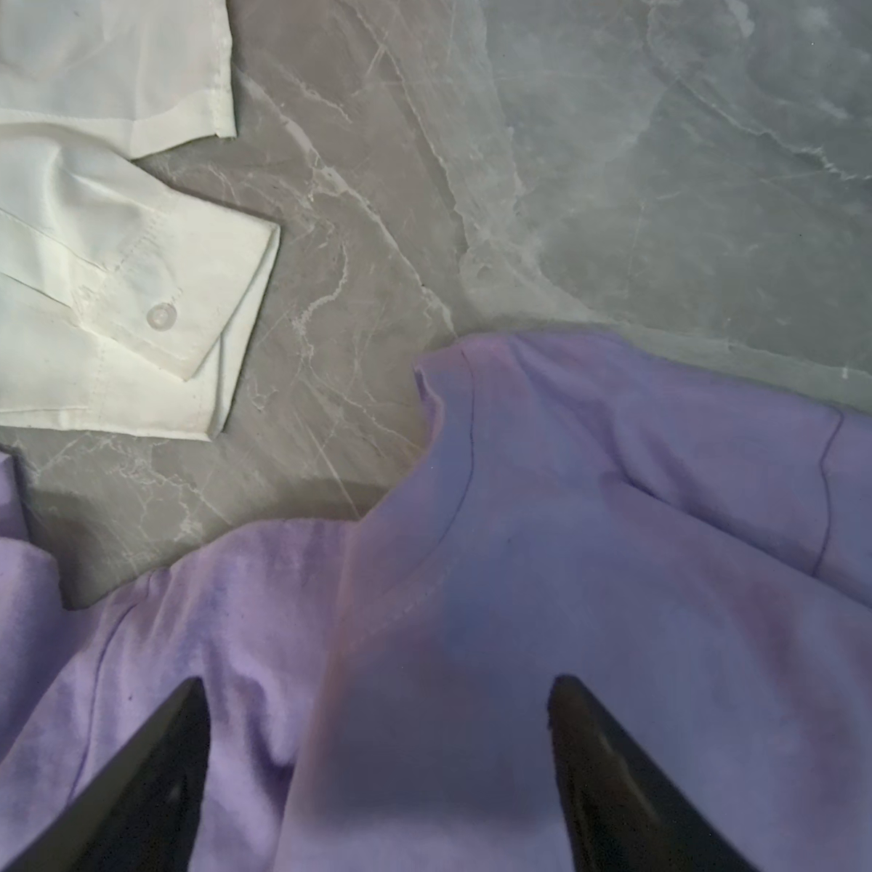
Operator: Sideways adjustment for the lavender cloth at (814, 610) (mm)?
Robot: 137 millimeters right
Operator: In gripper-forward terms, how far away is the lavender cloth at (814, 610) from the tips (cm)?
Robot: 4.8 centimeters
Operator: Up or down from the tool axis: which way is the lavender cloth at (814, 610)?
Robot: down
